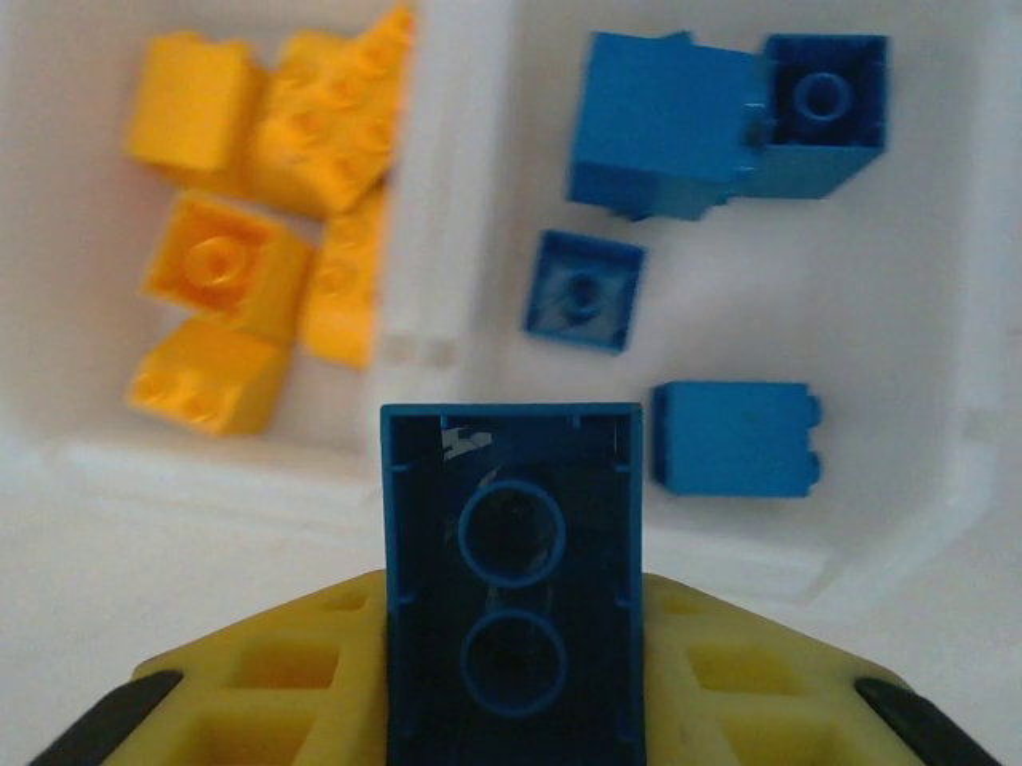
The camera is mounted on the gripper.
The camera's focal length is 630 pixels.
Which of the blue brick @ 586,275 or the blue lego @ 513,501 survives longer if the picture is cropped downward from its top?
The blue lego.

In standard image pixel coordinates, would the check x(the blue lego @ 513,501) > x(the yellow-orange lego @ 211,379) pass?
Yes.

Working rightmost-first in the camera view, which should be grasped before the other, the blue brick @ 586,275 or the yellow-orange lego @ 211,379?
The blue brick.

